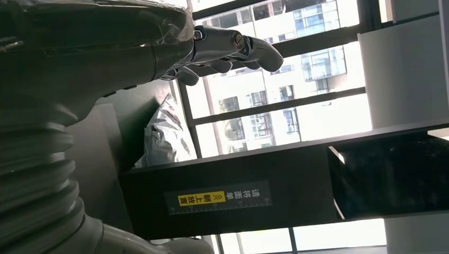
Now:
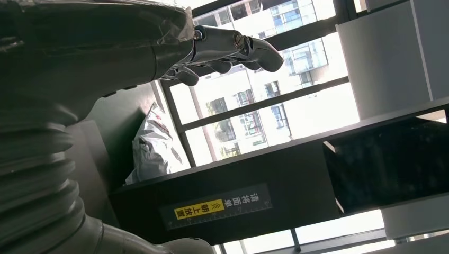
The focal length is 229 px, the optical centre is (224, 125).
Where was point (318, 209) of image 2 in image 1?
[316, 212]
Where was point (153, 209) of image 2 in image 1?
[158, 194]
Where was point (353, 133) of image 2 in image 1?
[359, 141]
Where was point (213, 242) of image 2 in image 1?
[210, 231]
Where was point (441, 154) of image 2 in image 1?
[446, 171]
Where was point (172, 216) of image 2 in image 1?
[176, 202]
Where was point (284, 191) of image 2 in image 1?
[284, 190]
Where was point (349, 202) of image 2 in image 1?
[349, 208]
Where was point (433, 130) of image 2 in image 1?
[440, 146]
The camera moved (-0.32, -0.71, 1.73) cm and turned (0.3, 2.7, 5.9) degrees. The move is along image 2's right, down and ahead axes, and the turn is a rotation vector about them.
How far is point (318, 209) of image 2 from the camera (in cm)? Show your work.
Match in image 1: (316, 212)
Lens distortion: small
Without the rotation = (316, 212) rotated by (-0.3, -2.7, -5.9) degrees = (312, 203)
Disparity in x = 312 − 318 = -6 px, too small to triangulate
Depth ≈ 42.5 cm
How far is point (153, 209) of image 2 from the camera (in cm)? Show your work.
Match in image 1: (158, 194)
Lens distortion: small
Without the rotation = (158, 194) rotated by (-0.3, -2.7, -5.9) degrees = (154, 203)
Disparity in y = 203 − 209 = -6 px, too small to triangulate
Depth ≈ 45.9 cm
